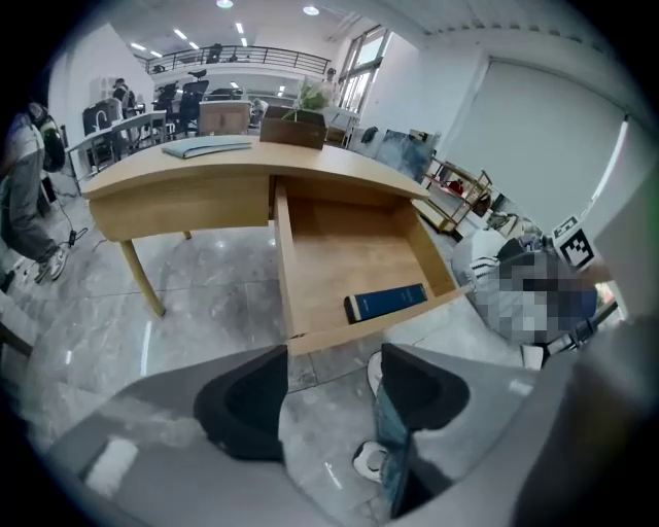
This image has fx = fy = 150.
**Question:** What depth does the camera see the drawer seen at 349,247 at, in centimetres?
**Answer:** 31.1 cm

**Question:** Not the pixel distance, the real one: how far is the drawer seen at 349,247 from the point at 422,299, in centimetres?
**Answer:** 18.3 cm

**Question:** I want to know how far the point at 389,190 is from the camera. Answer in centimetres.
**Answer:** 29.0 cm

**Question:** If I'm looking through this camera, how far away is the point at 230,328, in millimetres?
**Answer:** 412 mm

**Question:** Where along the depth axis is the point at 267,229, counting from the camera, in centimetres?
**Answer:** 77.5 cm

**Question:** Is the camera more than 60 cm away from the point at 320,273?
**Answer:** nope

